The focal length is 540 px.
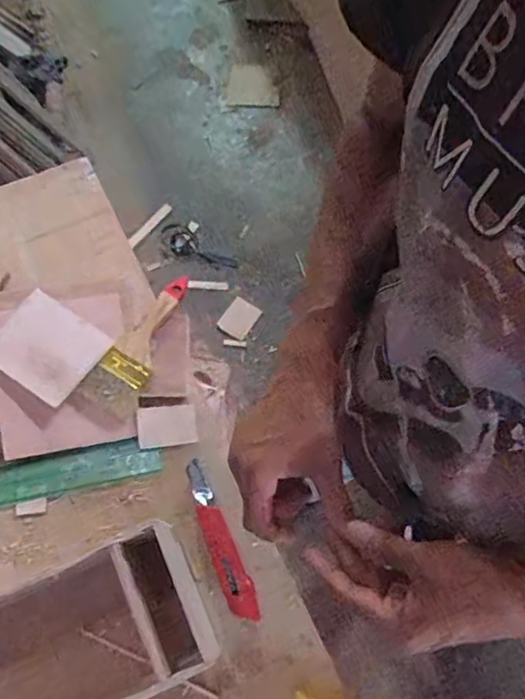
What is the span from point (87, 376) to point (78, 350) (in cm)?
3.3

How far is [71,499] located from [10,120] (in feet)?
4.78

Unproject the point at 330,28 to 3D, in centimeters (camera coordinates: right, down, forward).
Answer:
(23.5, -109.4, 194.3)

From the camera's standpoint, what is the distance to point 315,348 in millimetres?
406

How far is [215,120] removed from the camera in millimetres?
1901

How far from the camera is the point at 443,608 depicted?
331 millimetres

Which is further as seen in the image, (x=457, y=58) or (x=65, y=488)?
(x=65, y=488)

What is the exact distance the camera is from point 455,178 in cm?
24.3

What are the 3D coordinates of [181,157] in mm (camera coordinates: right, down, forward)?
(-267, -625, 1852)

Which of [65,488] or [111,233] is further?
[111,233]

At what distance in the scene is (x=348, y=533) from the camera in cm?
37.9

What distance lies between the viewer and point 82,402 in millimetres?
624

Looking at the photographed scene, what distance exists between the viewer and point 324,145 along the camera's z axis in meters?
1.84

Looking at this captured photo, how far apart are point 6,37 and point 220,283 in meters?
1.19

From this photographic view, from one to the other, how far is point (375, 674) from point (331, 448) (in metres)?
0.31

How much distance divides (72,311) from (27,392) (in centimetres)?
11.1

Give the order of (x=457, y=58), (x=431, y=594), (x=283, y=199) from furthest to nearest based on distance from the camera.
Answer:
(x=283, y=199) → (x=431, y=594) → (x=457, y=58)

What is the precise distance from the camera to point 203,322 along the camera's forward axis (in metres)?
1.57

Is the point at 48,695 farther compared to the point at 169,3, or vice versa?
the point at 169,3

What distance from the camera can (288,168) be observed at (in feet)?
5.91

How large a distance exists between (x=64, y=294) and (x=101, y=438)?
189 mm

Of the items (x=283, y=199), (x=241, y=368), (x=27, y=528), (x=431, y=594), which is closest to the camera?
(x=431, y=594)

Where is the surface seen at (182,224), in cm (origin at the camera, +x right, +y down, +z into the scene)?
(-24.6, -38.3, 172.5)
